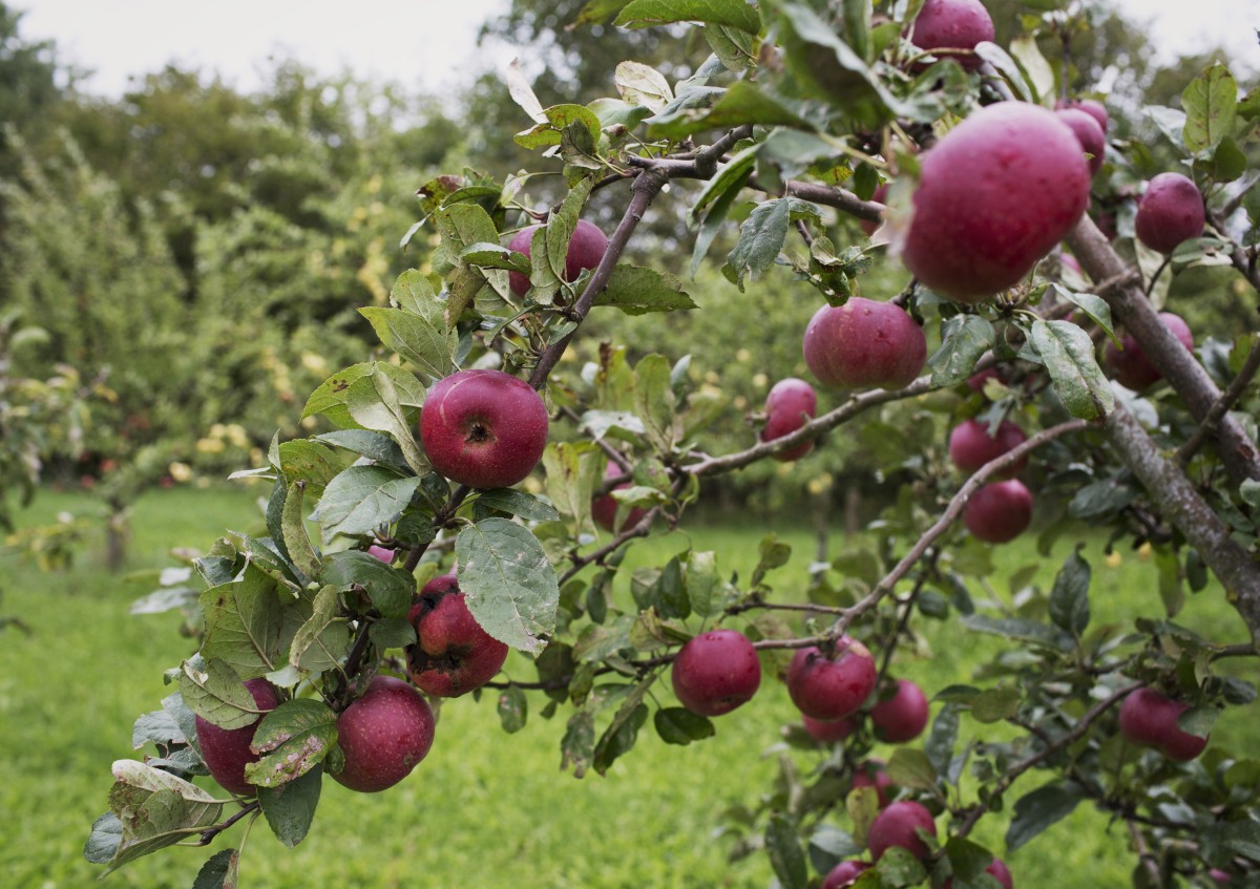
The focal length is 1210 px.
**i need the depth for the ripe apple at pixel <994, 200>**
43.4 cm.

**If you stretched a string from the spot at pixel <946, 160> straight to the ripe apple at pixel <994, 200>, how long would it be?**
2.3 cm.

**Quick check: how far is the spot at pixel <280, 466> from the green leaf at pixel <508, 581>?**
13.2 cm.

**Check whether the distance from the camera to the green leaf at pixel <508, 581> is below 20 cm. Write 1 for yes and 0 for no.**
0

**What depth does the camera see the spot at pixel <280, 466> at?**
60.4 cm.

**What depth does the camera see the spot at pixel <453, 223> at?**
61.8 cm.

